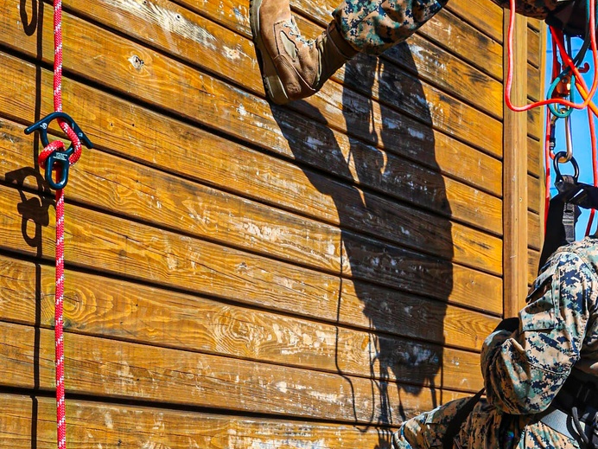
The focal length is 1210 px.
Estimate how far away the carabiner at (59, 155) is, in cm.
242.4
